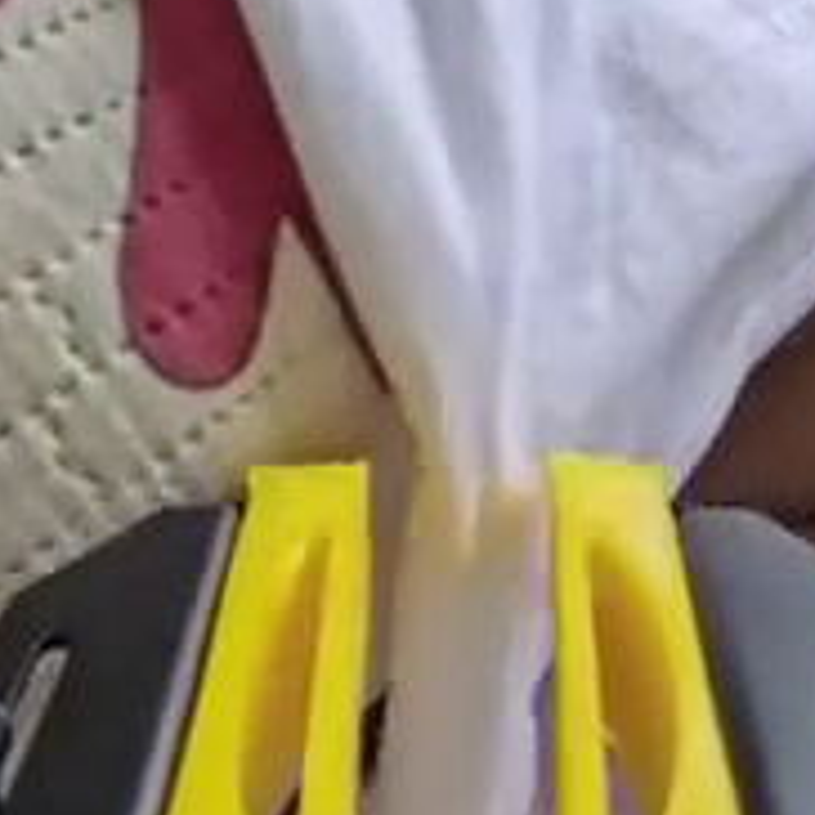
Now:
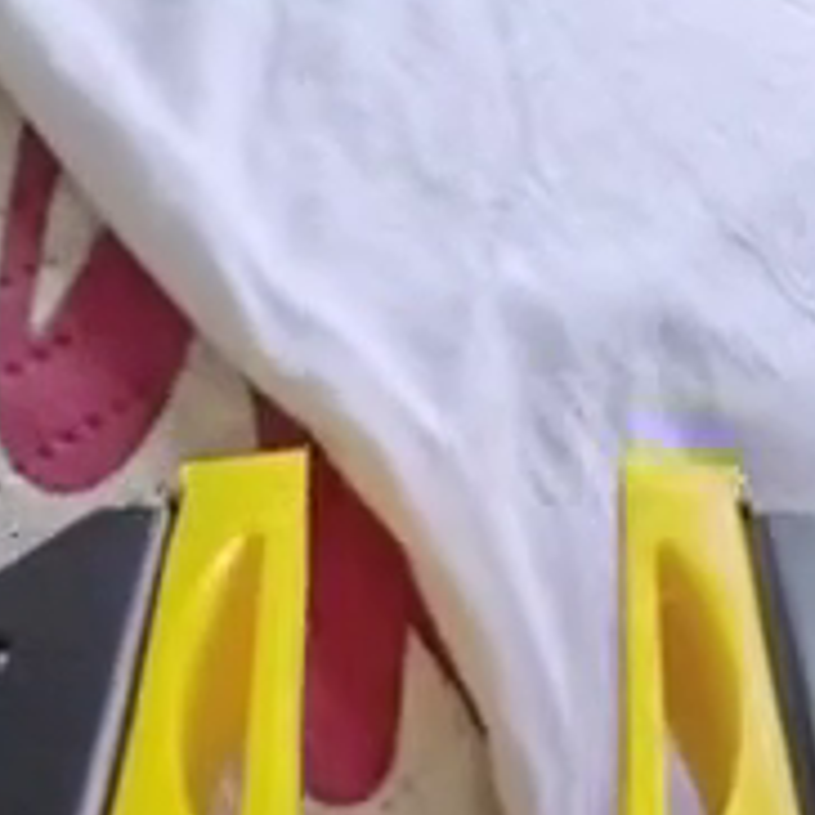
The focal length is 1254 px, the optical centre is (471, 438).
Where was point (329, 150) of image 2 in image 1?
out of view
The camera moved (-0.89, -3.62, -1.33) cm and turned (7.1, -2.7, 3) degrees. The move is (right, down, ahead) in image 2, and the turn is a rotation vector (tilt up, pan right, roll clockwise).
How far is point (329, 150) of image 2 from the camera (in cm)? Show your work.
Match in image 1: out of view, so can't triangulate
Estimated depth ≈ 23.1 cm
